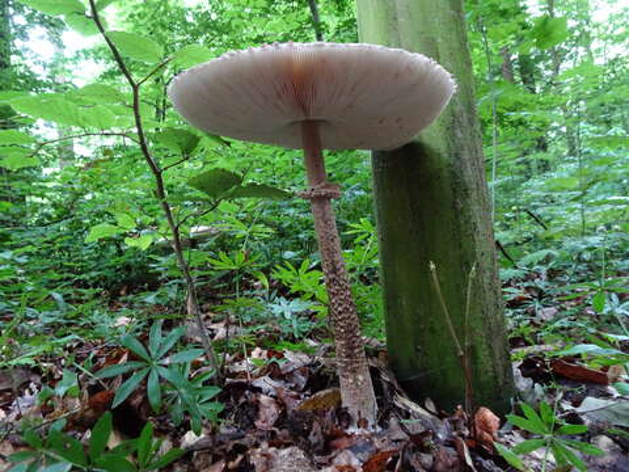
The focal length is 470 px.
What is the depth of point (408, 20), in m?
0.39
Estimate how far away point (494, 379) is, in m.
0.39
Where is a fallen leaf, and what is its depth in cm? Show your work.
Location: (578, 371)
Edge pixels: (551, 363), (608, 380)
Size in pixels = √((608 - 551)² + (380 - 363)²) = 59 px
True size ≈ 5.7 cm
Distance = focal length × true size / size in pixels = 470 × 5.7 / 59 = 45.4 cm
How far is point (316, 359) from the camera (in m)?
0.46
